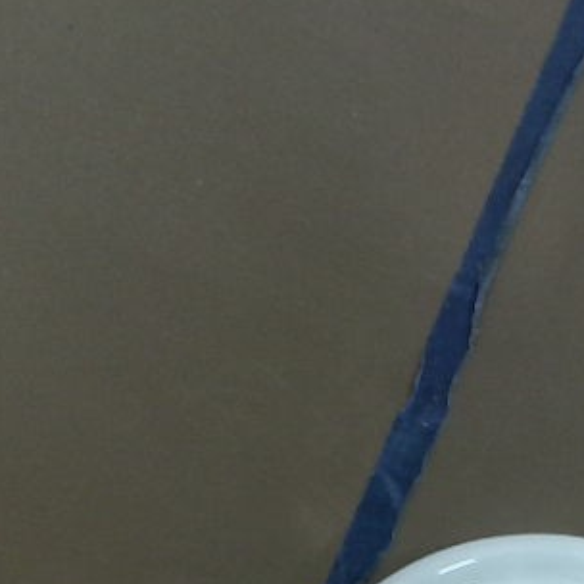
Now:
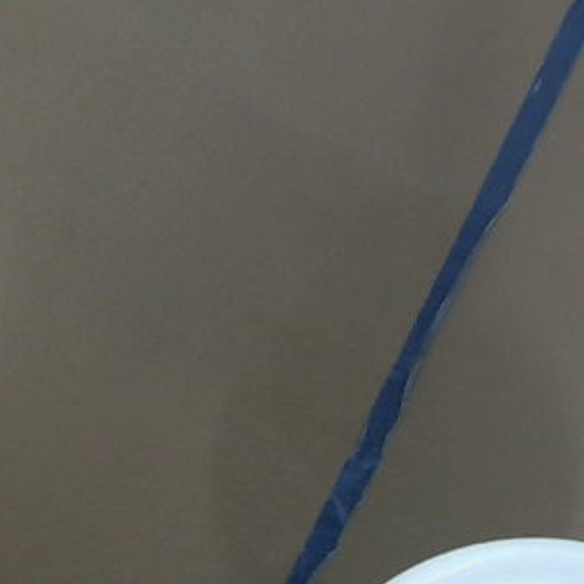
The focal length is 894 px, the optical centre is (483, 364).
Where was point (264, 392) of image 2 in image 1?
[270, 325]
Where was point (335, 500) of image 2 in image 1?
[383, 476]
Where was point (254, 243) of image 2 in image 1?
[241, 107]
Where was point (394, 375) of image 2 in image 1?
[458, 289]
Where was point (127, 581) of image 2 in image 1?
out of view
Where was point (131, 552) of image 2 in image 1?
[95, 566]
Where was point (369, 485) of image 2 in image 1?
[432, 450]
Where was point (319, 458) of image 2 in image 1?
[357, 415]
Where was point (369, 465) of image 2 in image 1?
[430, 423]
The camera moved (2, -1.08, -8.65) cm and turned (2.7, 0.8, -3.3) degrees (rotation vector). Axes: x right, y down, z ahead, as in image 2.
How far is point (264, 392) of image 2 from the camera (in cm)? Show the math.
In image 1: (270, 325)
Lens distortion: small
With the camera's turn undone = (270, 325) rotated by (-2.7, -0.8, 3.3) degrees = (258, 354)
Parallax in y = 354 − 392 = -38 px
Pixels from centre = 354 − 364 = -10 px
Depth = (focal length × move down − pixels from centre × move ahead) ÷ parallax = (894 × (-1.08) − (-10) × (-8.65)) ÷ (-38) = (-965.52 − 86.5) ÷ (-38) = -1052.02 ÷ (-38) = 27.7 cm
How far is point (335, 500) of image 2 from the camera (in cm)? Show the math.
In image 1: (383, 476)
Lens distortion: small
With the camera's turn undone = (383, 476) rotated by (-2.7, -0.8, 3.3) degrees = (362, 513)
Parallax in x = 362 − 335 = 27 px
Pixels from centre = 362 − 483 = -121 px
Depth = (focal length × move right − pixels from centre × move ahead) ÷ parallax = (894 × 2 − (-121) × (-8.65)) ÷ 27 = (1788 − 1046.65) ÷ 27 = 741.35 ÷ 27 = 27.5 cm
